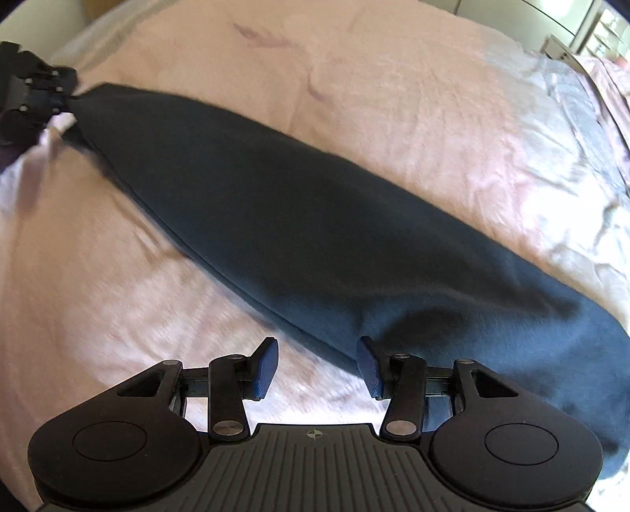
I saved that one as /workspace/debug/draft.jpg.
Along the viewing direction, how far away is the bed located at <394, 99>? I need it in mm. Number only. 367
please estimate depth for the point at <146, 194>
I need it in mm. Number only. 254
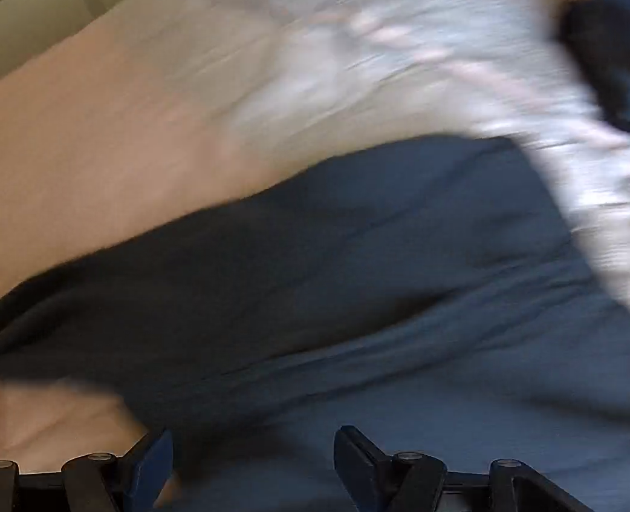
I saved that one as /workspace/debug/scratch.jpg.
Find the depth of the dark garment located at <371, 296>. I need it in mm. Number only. 301
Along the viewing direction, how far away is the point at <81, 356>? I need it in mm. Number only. 328
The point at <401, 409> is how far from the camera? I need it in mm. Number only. 246
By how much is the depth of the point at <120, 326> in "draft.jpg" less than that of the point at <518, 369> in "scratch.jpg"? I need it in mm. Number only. 43
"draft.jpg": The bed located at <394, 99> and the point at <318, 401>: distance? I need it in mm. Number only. 404
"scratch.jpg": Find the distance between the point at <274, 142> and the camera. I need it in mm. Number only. 469
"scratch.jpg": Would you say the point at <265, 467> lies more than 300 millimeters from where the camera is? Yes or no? no
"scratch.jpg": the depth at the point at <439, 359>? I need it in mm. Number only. 261
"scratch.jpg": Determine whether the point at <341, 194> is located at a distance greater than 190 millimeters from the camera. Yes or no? yes
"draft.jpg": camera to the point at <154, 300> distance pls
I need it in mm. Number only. 217
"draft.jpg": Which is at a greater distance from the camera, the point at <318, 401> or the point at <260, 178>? point at <260, 178>
